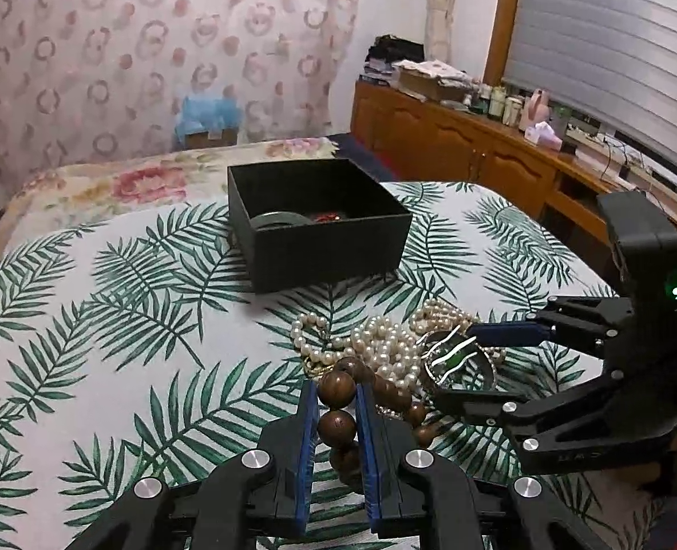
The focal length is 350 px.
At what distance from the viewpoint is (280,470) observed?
7.5cm

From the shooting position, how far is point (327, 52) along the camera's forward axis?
190.8cm

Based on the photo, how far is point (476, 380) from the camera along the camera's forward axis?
0.727 feet

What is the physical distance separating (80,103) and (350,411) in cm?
217.3

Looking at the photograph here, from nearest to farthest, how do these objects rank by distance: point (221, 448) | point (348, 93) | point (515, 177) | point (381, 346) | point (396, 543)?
point (396, 543)
point (221, 448)
point (381, 346)
point (515, 177)
point (348, 93)

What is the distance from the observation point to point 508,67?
1625 millimetres

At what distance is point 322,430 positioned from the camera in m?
0.106

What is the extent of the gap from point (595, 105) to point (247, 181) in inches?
71.25

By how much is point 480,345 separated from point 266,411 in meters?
0.151

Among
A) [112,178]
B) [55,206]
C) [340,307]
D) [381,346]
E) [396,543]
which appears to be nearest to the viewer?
[396,543]

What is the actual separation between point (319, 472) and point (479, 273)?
0.244 meters

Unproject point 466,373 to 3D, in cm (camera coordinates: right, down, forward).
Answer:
(8.9, 6.7, 22.6)

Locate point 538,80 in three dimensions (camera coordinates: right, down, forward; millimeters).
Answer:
(1083, -1088, 1489)

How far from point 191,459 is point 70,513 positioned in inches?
3.19

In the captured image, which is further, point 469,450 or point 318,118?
point 318,118

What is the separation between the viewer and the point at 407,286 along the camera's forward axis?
0.961ft

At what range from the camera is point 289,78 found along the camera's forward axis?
1929 millimetres

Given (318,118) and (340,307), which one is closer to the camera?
(340,307)

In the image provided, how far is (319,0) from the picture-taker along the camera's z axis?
65.64 inches

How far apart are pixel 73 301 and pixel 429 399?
27.9 cm

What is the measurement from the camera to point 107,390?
176 mm

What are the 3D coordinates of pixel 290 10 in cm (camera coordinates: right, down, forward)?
(-28.0, -159.1, 165.0)
